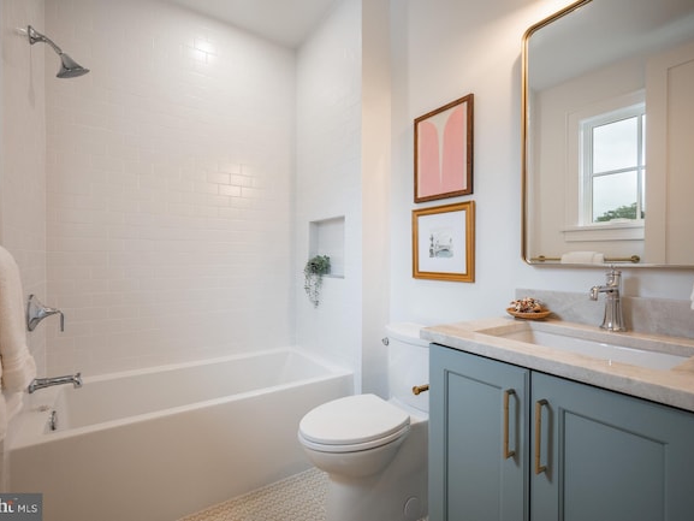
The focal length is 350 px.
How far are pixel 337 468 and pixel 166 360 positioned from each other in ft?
5.27

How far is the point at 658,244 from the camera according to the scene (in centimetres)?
114

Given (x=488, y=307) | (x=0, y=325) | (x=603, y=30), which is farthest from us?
(x=488, y=307)

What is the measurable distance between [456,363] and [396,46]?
199 cm

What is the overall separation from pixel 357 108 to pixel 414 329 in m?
1.38

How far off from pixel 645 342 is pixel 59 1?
3337 mm

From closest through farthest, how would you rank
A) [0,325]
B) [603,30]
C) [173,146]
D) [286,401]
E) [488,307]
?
1. [0,325]
2. [603,30]
3. [488,307]
4. [286,401]
5. [173,146]

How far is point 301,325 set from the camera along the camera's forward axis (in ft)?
9.35

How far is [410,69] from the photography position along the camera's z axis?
82.0 inches

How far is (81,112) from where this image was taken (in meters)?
2.13

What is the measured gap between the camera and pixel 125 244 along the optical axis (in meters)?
2.28

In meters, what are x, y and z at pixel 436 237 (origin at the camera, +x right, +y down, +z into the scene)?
(0.49, -0.13, 1.92)

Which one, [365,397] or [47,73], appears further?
[47,73]

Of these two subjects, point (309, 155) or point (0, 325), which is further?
point (309, 155)

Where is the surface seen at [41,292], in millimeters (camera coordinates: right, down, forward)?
(-1740, 185, 1953)

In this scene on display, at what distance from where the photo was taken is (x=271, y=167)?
9.20 ft

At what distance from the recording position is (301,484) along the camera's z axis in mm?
1918

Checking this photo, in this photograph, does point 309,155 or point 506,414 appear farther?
point 309,155

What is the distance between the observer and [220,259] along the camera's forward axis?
261 cm

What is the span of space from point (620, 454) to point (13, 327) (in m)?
1.50

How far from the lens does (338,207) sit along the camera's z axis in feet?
7.76

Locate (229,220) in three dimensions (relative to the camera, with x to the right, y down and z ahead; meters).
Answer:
(-0.90, -0.30, 2.64)

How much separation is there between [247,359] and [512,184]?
2146mm
